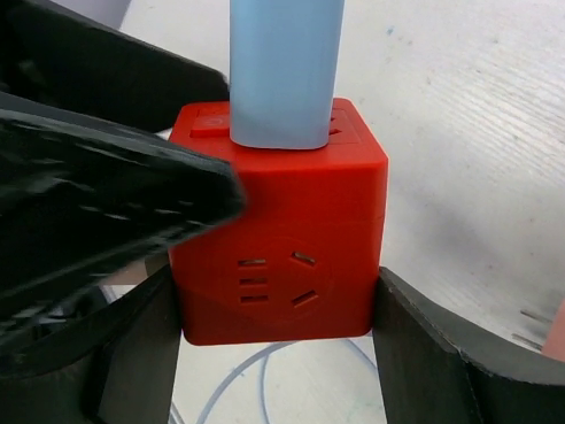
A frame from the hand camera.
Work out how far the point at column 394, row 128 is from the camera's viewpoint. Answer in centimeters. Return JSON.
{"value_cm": 28.3}
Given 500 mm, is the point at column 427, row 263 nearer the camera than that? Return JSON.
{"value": true}
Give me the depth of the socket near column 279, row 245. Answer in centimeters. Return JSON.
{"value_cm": 12.0}
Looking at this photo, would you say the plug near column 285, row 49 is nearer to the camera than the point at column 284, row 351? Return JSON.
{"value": true}
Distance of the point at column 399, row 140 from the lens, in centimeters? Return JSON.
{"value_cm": 28.0}
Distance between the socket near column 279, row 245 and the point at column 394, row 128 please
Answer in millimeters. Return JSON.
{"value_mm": 188}
